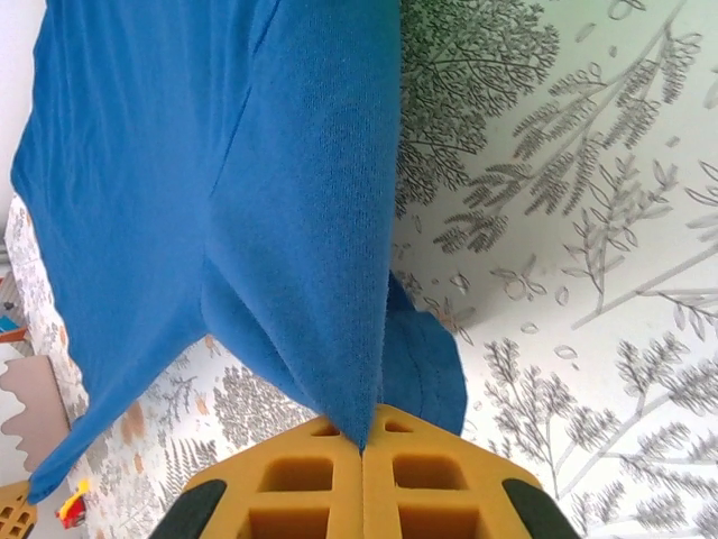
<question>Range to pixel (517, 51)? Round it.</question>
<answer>6 inches</answer>
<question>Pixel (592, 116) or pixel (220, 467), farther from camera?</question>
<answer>pixel (592, 116)</answer>
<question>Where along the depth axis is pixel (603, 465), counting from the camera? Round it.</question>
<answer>6 inches</answer>
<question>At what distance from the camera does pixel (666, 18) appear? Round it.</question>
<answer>5 inches</answer>
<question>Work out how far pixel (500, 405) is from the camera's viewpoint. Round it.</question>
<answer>7 inches</answer>
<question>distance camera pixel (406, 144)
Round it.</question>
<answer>8 inches</answer>
